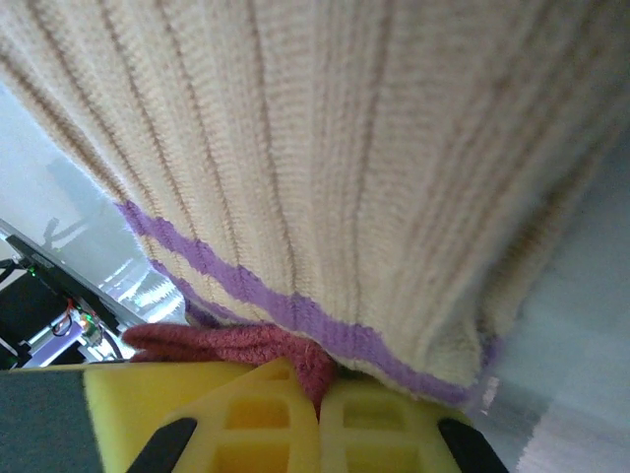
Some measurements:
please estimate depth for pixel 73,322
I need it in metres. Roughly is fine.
Its depth is about 0.43 metres.

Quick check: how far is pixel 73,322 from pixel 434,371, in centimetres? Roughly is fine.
My estimate is 47 centimetres.

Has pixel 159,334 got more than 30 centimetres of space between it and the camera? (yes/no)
No

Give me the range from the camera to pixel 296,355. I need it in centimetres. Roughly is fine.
Looks like 8 centimetres.

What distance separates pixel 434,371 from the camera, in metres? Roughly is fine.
Roughly 0.07 metres.

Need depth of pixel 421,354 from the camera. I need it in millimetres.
It's about 64 millimetres away.

